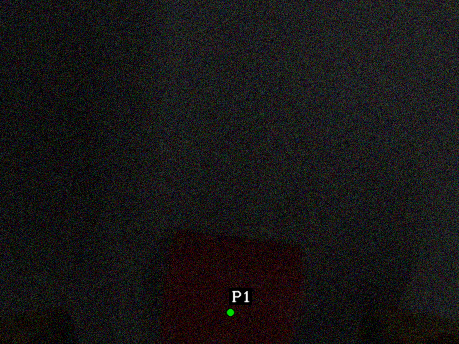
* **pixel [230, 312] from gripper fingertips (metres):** 0.02
